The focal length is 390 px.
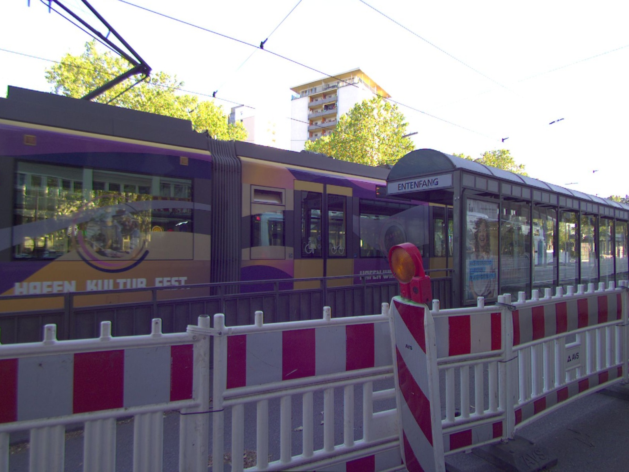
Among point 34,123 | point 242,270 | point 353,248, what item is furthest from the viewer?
point 353,248

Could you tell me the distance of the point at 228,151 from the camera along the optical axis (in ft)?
21.9

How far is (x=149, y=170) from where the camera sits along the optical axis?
5719 millimetres

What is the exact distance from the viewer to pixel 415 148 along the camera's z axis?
24.6ft

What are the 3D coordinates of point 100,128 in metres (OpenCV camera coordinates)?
(-3.10, -1.50, 5.46)

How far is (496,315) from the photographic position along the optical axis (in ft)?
24.9

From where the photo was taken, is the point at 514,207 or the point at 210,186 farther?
the point at 514,207

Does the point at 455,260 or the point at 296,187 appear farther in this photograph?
the point at 296,187

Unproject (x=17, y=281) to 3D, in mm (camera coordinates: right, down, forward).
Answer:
(-3751, 554, 4687)

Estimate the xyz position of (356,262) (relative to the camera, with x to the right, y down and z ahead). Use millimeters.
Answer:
(888, 540, 8356)

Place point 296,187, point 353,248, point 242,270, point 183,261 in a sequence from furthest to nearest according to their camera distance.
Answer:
point 353,248, point 296,187, point 242,270, point 183,261

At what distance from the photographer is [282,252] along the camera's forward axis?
7.15m

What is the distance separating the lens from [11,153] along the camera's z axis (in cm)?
471

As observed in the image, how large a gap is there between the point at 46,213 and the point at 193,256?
2.09 meters

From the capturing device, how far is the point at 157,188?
562 centimetres

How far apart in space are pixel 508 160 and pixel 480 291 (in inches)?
2701

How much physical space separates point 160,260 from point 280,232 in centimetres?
236

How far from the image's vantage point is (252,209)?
696 centimetres

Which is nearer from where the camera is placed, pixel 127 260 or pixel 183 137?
pixel 127 260

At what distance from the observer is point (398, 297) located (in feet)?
19.4

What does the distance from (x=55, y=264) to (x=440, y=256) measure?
28.2 feet

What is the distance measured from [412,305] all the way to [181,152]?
4329 millimetres

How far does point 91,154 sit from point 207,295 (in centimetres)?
266
